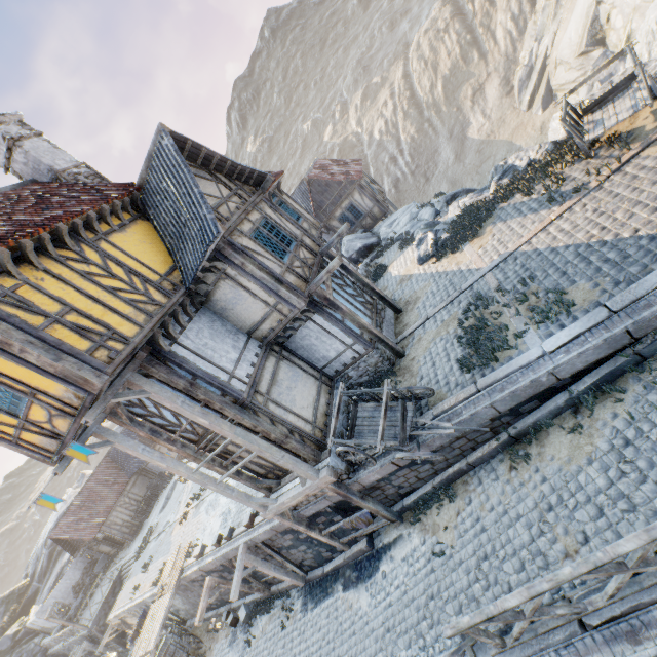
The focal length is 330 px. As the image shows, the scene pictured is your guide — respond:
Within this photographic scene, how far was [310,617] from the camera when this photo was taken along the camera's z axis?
12.4 metres

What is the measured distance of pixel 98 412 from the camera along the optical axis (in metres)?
6.76

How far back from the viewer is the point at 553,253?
861 centimetres

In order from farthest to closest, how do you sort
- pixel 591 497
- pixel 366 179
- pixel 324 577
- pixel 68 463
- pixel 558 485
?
pixel 366 179 → pixel 324 577 → pixel 68 463 → pixel 558 485 → pixel 591 497

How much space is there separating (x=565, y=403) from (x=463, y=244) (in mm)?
7135

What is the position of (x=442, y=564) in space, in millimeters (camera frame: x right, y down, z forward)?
(2981, 6135, 8555)

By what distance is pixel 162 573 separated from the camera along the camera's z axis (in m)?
17.8

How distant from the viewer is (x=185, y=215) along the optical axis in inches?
364

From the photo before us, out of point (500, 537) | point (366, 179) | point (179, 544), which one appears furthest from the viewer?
point (366, 179)

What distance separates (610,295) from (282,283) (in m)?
7.75

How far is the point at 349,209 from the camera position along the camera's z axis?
78.7ft

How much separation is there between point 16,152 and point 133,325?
8.33m

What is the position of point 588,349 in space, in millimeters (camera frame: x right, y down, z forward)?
(5066, 410, 6395)

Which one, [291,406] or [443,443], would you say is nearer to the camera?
[443,443]

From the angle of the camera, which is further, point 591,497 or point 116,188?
point 116,188

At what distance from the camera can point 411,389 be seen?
8531 mm

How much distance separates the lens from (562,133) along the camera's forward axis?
36.1 ft

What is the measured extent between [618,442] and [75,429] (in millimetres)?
11191

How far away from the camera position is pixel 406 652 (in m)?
8.40

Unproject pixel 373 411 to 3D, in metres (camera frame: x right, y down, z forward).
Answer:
(1.31, 2.42, 9.60)

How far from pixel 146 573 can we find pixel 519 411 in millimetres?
24439

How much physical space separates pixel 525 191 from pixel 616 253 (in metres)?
4.80

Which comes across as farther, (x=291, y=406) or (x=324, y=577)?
(x=324, y=577)
